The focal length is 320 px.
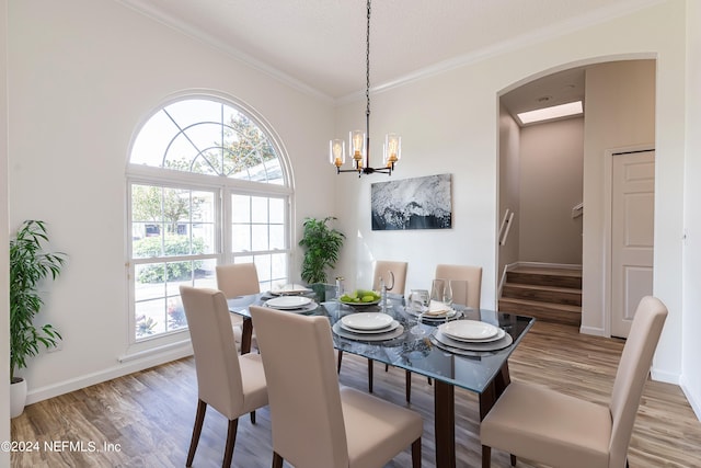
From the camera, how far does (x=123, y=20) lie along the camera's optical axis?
109 inches

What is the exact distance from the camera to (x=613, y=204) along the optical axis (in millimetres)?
3686

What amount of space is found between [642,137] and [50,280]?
5682 mm

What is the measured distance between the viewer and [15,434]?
1.97 meters

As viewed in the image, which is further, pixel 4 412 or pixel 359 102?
pixel 359 102

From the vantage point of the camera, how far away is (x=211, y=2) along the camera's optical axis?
2.78 metres

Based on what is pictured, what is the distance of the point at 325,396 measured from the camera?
3.60 ft

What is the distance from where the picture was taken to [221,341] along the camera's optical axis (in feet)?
5.01

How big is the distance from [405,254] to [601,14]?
118 inches

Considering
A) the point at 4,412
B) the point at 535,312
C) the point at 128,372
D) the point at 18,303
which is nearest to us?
the point at 4,412

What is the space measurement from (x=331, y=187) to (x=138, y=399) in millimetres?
3386

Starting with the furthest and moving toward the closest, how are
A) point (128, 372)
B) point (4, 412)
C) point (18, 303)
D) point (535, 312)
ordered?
point (535, 312) → point (128, 372) → point (18, 303) → point (4, 412)

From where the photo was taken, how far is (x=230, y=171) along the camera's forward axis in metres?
3.67

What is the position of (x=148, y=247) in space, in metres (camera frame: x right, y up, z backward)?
(-1.89, -0.12, -3.02)

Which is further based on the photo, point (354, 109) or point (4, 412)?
point (354, 109)

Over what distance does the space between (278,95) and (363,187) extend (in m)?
1.62

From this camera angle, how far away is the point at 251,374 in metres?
1.82

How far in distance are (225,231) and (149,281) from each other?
88 cm

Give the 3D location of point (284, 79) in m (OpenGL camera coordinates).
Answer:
(-0.84, 1.97, -4.11)

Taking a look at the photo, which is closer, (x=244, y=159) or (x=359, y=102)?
(x=244, y=159)

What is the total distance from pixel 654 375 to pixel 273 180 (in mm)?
4279

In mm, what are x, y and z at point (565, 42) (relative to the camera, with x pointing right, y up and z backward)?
(2068, 1841, -3102)

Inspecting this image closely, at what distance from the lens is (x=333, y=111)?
4.89m
